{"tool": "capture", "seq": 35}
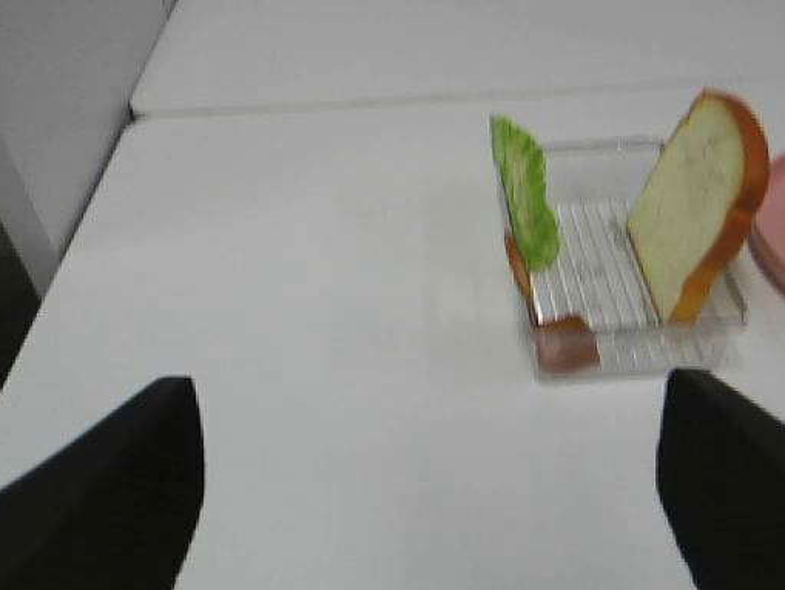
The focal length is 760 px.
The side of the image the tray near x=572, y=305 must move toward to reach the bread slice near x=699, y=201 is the right.
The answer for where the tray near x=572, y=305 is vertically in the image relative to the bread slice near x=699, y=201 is down.
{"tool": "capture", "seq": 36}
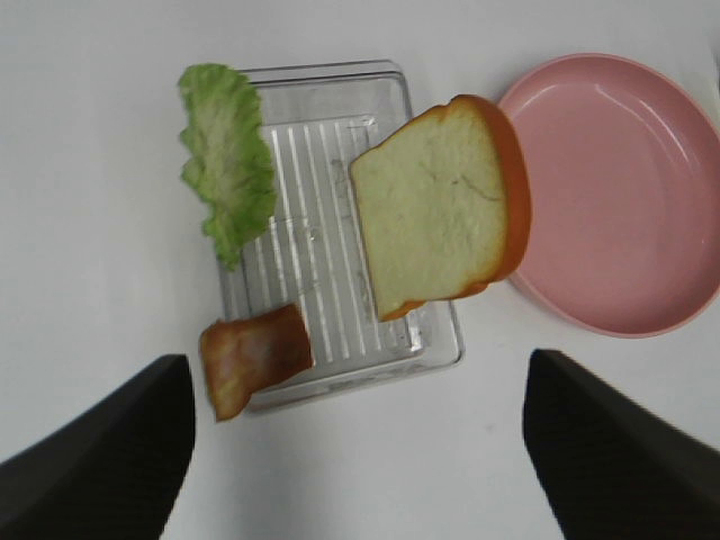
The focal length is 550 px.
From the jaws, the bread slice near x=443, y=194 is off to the right as seen in the photo.
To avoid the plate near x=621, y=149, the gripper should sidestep left.
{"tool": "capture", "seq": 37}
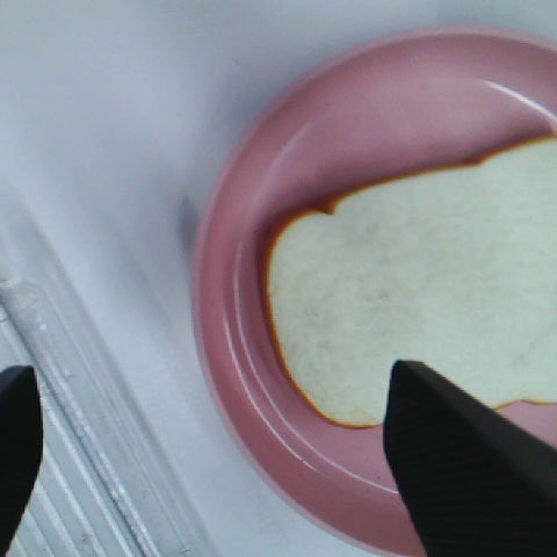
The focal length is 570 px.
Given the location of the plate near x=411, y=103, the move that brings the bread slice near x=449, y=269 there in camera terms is 1cm left, 7cm up and 2cm forward.
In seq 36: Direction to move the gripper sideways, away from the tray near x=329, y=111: right.
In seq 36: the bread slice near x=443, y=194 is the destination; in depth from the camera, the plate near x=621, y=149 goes closer
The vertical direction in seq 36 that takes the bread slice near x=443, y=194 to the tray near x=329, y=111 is up.
